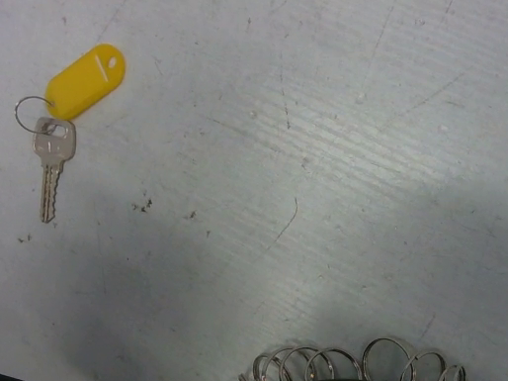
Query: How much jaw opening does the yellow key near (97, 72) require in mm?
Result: 21 mm.
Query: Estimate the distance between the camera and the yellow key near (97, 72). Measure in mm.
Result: 170 mm.
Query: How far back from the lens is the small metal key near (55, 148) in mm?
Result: 183 mm.
